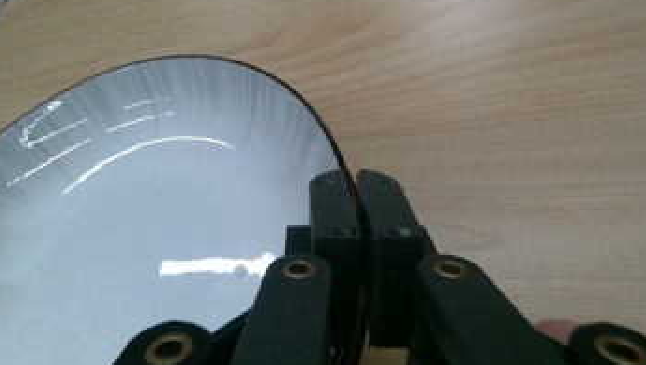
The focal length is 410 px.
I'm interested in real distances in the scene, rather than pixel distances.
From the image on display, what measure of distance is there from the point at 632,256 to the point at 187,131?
17.4cm

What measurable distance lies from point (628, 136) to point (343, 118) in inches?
4.44

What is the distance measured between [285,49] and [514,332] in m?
0.20

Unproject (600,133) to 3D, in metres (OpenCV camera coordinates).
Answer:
(0.107, -0.019, 0.156)

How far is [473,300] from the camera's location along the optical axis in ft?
0.20

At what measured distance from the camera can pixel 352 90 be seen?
199 millimetres

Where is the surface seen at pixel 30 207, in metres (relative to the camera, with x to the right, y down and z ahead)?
(-0.130, 0.011, 0.177)

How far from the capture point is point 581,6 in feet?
0.61

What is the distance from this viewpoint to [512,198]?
152 mm

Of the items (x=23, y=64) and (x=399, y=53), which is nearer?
(x=399, y=53)

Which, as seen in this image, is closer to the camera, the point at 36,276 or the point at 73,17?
the point at 36,276

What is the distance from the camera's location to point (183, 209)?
0.17 m

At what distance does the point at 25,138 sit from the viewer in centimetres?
17.3

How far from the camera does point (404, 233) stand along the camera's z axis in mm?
77

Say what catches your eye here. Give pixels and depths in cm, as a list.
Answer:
- plate (108, 265): 16.8 cm

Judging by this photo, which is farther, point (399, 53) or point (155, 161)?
point (399, 53)

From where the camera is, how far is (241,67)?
0.15m

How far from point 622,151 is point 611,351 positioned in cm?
12.3
